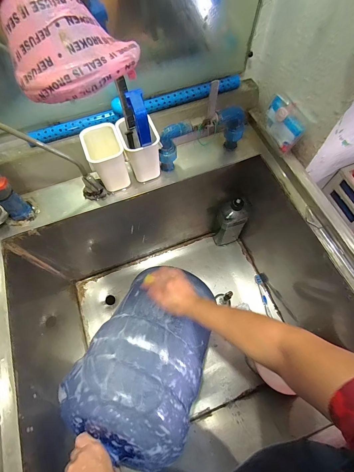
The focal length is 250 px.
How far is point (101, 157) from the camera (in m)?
0.49
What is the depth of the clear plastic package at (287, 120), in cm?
54.2
